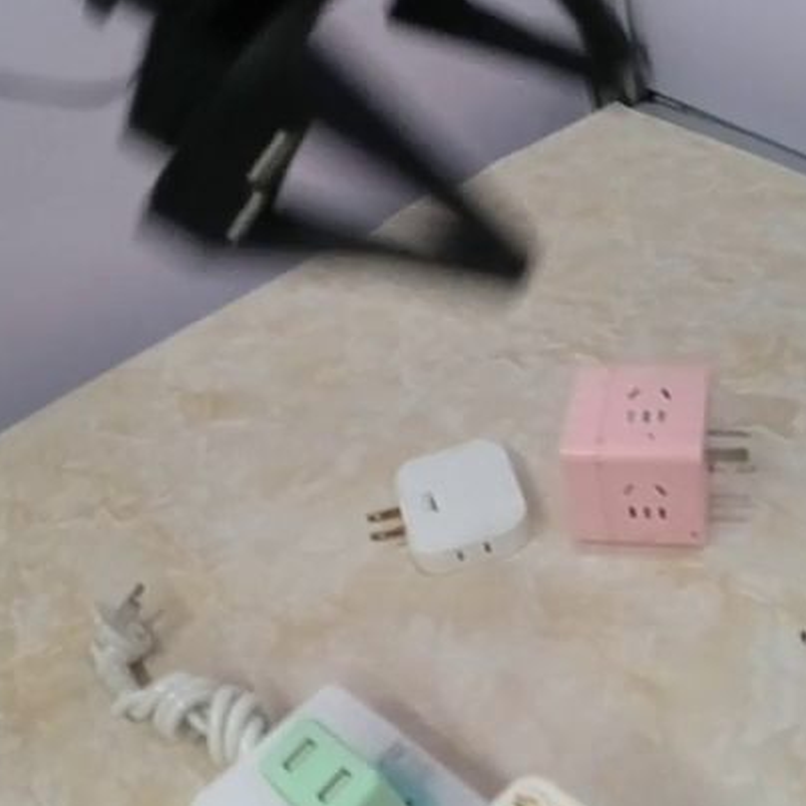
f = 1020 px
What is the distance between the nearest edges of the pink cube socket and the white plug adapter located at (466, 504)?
20 millimetres.
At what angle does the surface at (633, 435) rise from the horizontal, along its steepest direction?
2 degrees.
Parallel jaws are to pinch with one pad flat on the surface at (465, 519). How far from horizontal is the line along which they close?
89 degrees.
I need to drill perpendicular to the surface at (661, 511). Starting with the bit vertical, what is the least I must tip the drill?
90 degrees.
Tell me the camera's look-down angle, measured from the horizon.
38 degrees.
